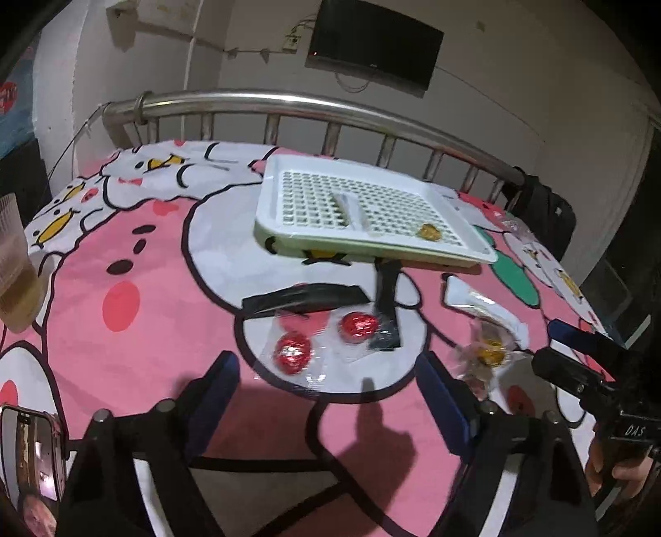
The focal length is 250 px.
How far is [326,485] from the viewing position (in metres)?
0.11

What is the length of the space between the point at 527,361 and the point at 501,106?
2049 mm

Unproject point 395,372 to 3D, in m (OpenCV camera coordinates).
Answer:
(0.053, 0.067, 0.181)

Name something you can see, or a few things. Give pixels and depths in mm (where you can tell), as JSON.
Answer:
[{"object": "phone", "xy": [35, 455]}, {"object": "clear stick packet", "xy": [351, 211]}, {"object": "gold candy", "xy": [429, 231], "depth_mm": 312}, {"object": "white bar packet", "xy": [483, 306], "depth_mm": 239}, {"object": "steel rail", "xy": [331, 108], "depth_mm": 441}, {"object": "white slotted tray", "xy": [273, 231], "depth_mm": 219}]

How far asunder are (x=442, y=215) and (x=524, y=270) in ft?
0.66

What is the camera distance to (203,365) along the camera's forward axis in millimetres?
151

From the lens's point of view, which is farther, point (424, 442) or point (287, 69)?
point (287, 69)

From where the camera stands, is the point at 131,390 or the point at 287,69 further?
the point at 287,69

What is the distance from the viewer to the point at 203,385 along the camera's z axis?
0.256 ft

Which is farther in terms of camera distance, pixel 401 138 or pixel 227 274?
pixel 401 138

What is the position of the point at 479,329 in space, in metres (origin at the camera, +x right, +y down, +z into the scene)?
(0.154, 0.045, 0.221)

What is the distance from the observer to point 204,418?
0.07 m

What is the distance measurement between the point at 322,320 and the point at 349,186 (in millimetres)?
277

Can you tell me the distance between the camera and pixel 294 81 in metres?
1.11

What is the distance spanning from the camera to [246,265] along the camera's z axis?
0.742 feet

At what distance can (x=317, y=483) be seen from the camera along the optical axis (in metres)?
0.11

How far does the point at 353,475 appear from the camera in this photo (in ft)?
0.39

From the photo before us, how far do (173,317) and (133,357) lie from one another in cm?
4.5
